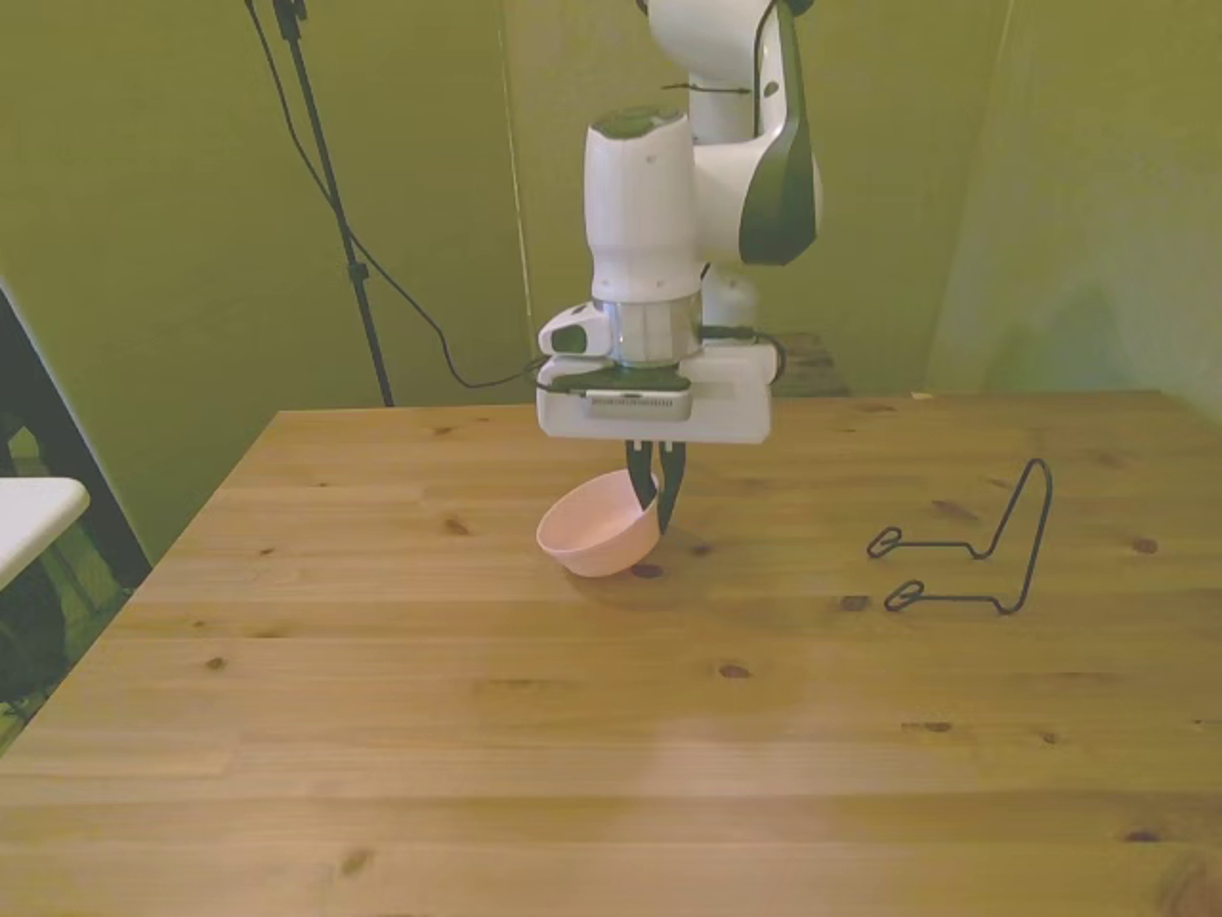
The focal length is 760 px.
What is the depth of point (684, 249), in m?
0.562
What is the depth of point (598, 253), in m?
0.567
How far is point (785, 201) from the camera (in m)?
0.577
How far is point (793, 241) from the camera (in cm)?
60.0
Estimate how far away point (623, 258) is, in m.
0.555
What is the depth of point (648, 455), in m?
0.651
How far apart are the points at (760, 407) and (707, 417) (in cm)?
4.4
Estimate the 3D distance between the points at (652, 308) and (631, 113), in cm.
13.5
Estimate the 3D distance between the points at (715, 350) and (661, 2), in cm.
35.1
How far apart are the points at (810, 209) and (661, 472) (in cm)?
24.3
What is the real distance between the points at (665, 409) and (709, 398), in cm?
3.8
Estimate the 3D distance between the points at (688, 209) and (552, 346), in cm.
14.9
